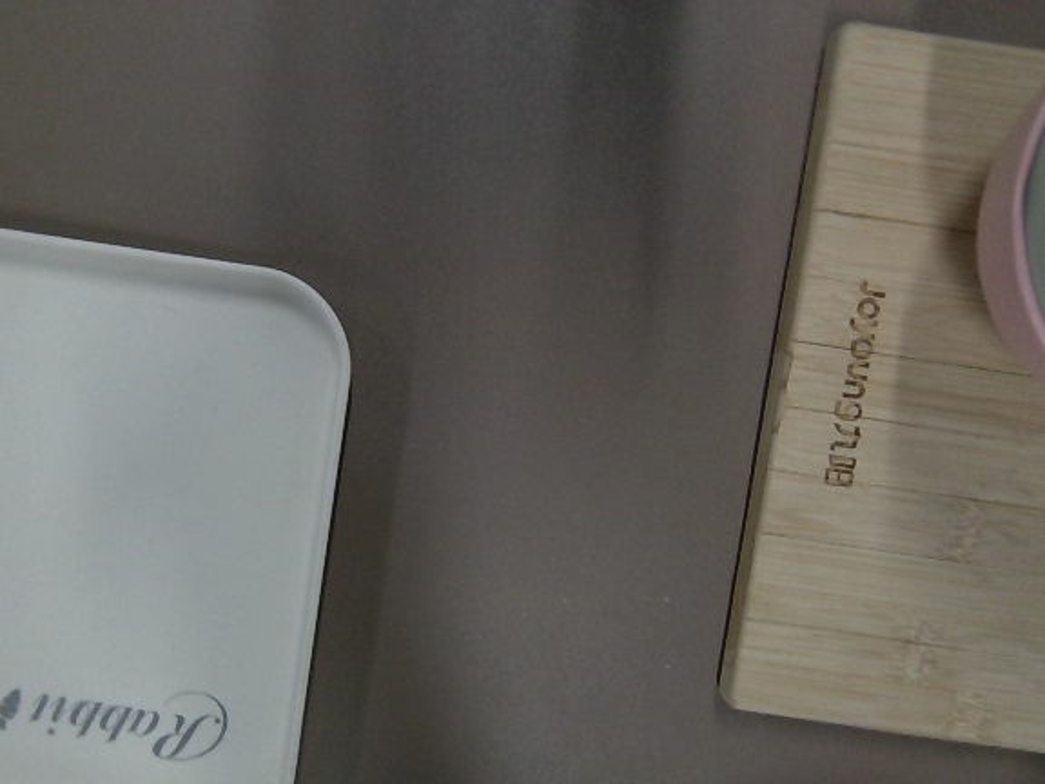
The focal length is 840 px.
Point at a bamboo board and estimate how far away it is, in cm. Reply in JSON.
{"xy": [889, 608], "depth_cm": 29.2}
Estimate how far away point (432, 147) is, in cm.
29.7
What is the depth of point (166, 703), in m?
0.314
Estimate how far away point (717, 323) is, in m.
0.300
